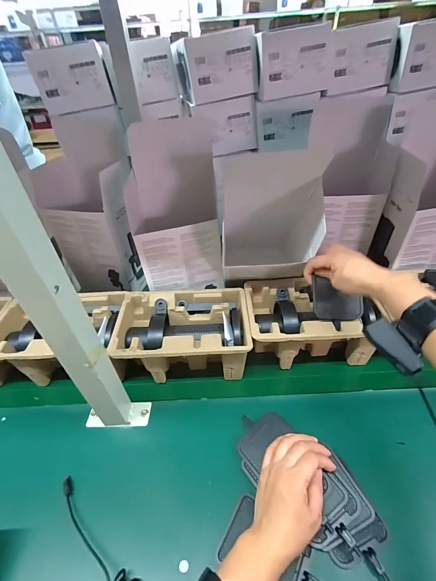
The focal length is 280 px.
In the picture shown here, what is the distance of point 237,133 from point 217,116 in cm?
6.1

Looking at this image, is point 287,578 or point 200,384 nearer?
point 287,578

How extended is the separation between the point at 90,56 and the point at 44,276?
0.608 meters

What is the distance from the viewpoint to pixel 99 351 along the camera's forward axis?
0.365m

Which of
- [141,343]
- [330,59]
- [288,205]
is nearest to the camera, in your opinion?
[141,343]

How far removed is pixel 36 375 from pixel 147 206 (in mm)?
362

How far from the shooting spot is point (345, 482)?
1.181 ft

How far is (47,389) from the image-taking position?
0.517m

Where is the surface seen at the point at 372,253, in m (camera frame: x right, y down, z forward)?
(0.331, -0.079, 0.606)

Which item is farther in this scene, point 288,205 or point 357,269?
point 288,205

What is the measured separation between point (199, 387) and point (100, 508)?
0.725 ft

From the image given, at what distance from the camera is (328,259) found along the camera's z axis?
16.82 inches

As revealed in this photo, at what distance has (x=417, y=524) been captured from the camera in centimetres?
36.8

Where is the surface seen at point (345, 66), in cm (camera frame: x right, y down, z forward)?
(28.0, -49.4, 62.2)

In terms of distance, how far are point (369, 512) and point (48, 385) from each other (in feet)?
1.753

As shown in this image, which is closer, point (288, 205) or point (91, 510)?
point (91, 510)

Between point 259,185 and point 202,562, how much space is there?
0.745m

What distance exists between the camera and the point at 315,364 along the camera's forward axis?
540 millimetres

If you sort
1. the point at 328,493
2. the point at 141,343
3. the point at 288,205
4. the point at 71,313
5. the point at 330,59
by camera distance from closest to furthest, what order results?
1. the point at 71,313
2. the point at 328,493
3. the point at 141,343
4. the point at 288,205
5. the point at 330,59

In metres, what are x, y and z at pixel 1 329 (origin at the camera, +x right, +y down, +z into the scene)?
(-0.379, 0.068, 0.495)

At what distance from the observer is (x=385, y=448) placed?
16.62 inches

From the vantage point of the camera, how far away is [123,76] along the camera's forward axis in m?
0.603

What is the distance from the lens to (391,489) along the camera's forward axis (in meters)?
0.404
